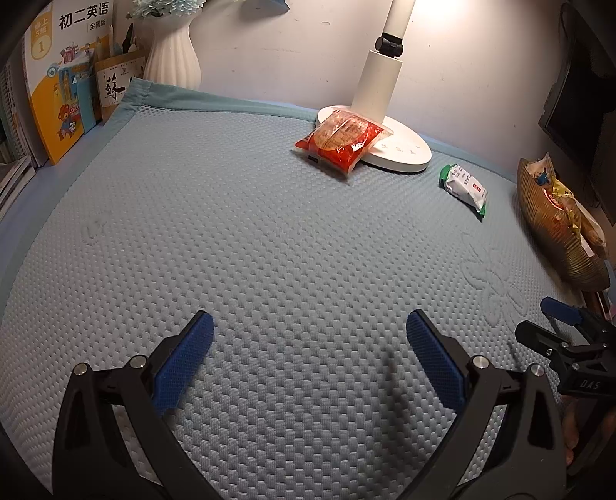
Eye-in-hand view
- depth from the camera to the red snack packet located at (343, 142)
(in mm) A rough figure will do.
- 193 millimetres
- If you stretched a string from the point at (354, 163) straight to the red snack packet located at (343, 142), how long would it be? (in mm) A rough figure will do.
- 21 millimetres
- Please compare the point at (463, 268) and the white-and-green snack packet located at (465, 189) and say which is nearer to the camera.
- the point at (463, 268)
